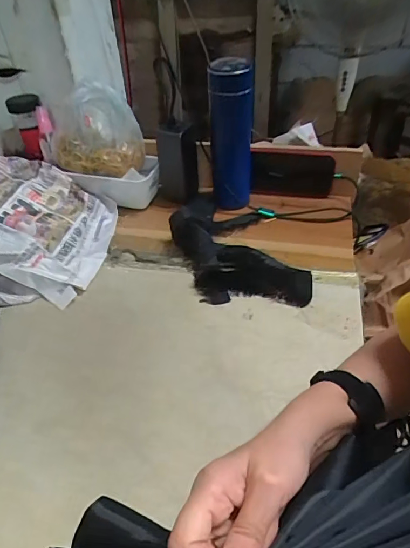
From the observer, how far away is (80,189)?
0.698 meters

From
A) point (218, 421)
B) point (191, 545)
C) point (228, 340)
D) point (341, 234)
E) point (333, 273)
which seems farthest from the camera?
point (341, 234)

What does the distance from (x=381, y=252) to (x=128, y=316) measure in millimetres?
426

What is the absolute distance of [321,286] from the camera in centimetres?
56.7

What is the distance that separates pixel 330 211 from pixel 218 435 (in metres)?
0.401

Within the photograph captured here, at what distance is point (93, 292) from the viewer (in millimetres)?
594

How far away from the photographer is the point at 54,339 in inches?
21.04

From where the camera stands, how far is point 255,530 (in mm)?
241

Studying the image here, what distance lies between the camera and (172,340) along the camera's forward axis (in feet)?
1.719

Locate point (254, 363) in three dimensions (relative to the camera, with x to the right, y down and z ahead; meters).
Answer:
(0.058, 0.105, 0.491)

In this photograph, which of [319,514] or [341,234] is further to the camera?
[341,234]

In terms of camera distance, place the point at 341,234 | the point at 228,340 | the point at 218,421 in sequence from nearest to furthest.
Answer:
the point at 218,421, the point at 228,340, the point at 341,234

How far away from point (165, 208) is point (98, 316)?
0.806ft

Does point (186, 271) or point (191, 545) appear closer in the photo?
point (191, 545)

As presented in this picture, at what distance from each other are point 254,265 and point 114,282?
0.203 meters

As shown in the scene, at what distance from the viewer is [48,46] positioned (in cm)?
65.5

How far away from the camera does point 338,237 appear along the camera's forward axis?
0.642 meters

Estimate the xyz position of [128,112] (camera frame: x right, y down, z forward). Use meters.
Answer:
(-0.123, -0.257, 0.667)

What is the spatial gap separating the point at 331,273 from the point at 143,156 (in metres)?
0.358

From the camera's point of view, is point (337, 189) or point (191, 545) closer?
point (191, 545)

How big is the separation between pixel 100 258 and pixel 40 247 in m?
0.085

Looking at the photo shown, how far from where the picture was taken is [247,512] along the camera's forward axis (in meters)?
0.247

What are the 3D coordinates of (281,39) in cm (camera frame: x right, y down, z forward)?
(28.4, -86.4, 154.6)
